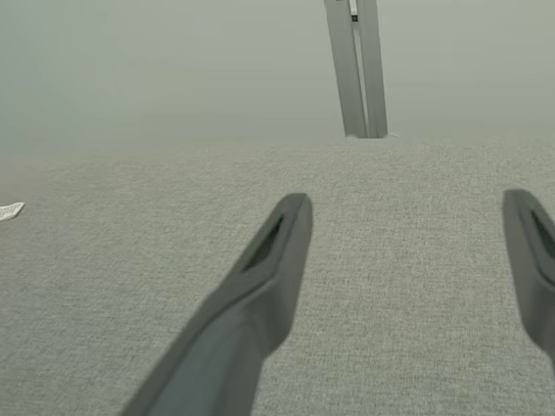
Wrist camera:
The distance between the lens and pixel (10, 239) is 451 millimetres.
Pixel (246, 321) sits 83 millimetres from the camera.
The 3D distance between pixel (368, 376) and pixel (10, 239) comes to 334 millimetres.
From the viewpoint of this photo, pixel (431, 119) is 770 millimetres away.
